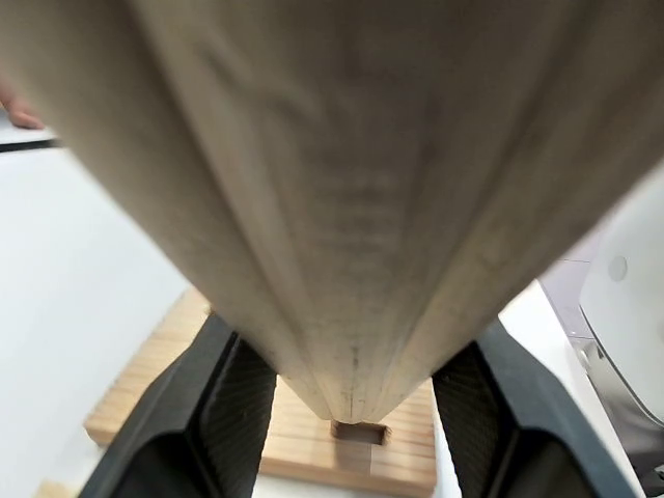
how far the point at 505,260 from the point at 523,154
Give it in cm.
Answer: Best guess: 1.5cm.
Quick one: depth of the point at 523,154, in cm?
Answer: 3.3cm, roughly.
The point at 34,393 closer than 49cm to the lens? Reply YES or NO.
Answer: YES.
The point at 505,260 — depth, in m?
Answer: Looks like 0.044m.
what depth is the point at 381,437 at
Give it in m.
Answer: Its depth is about 0.213m.
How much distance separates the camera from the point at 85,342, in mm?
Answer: Approximately 282mm.
